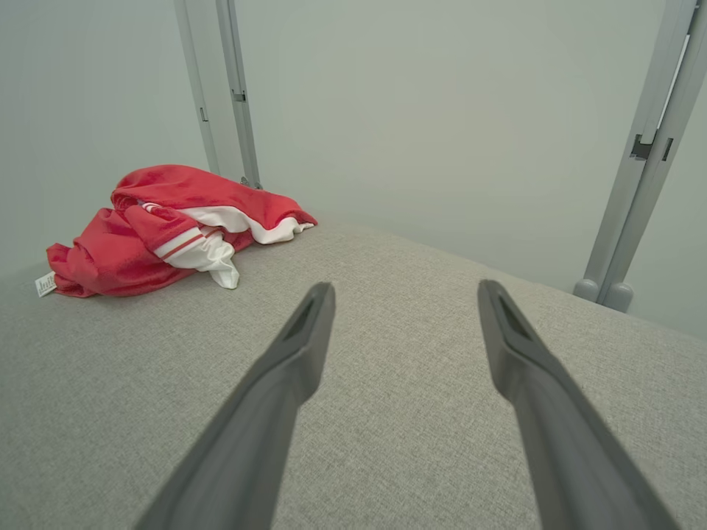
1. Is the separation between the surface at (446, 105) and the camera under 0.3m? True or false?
false
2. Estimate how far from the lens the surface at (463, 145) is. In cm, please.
The camera is 65.6cm from the surface at (463, 145).
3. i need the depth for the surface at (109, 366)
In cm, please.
Somewhere near 29.8cm.
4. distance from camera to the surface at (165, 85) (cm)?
The surface at (165, 85) sits about 87.9cm away.
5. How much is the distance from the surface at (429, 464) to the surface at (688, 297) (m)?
Approximately 0.579m.
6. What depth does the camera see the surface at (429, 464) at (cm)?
Approximately 20.3cm.
